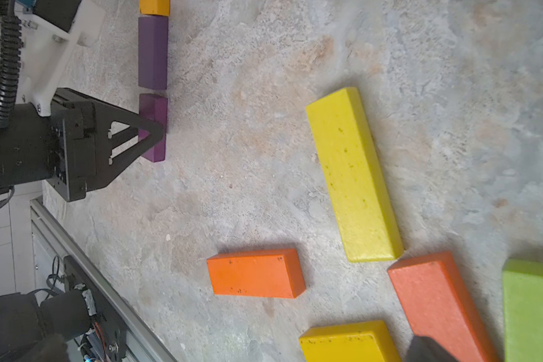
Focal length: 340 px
1. How far are the pincers' tips from the long yellow block at (x=338, y=123) in cm?
13.5cm
2. How far are the pincers' tips from the orange block at (x=253, y=272) in cm?
17.0cm
